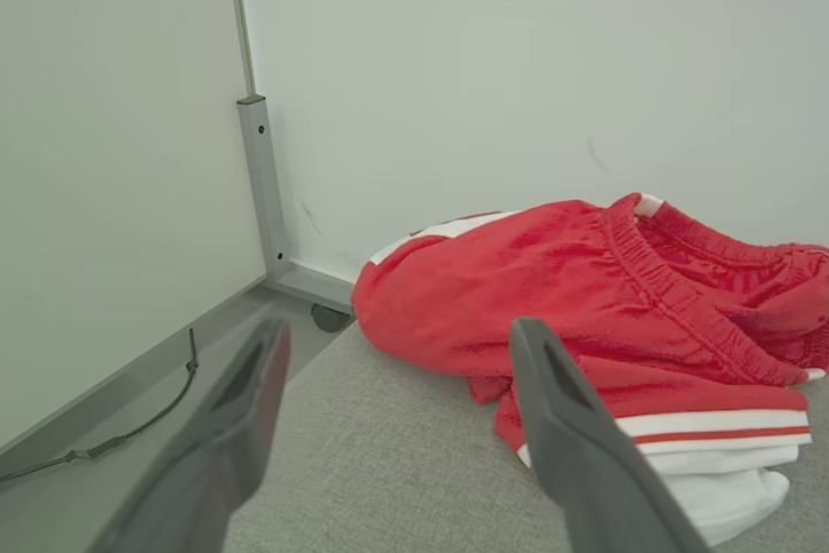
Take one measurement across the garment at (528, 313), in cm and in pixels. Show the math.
Real size ~ 24.3 cm
Endpoints: (367, 265), (804, 397)
Apparent size = sqrt((804 - 367)**2 + (397 - 265)**2) = 457 px
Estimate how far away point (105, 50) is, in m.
0.616
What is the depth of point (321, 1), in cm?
73.6
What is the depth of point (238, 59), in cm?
78.3
